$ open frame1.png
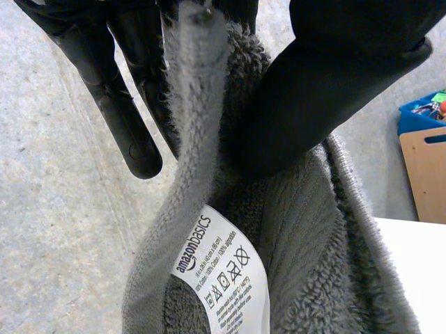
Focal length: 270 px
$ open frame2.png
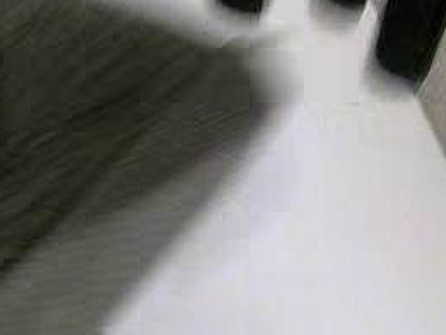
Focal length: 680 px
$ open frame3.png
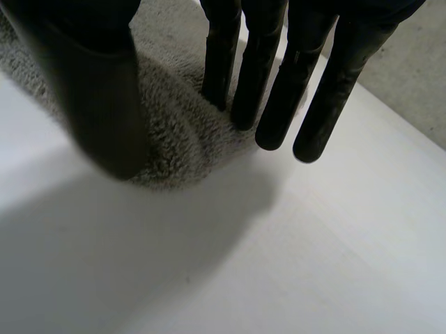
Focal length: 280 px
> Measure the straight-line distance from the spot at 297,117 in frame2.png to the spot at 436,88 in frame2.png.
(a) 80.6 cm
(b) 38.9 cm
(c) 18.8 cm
c
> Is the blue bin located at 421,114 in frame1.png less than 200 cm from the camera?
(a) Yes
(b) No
a
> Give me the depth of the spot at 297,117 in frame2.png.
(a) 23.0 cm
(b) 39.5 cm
b
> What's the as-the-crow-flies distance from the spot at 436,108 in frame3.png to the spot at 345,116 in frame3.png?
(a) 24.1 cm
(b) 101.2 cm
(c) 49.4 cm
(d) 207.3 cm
a
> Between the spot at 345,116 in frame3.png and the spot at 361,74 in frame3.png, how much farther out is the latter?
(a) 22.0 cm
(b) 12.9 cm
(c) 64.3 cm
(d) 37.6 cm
b
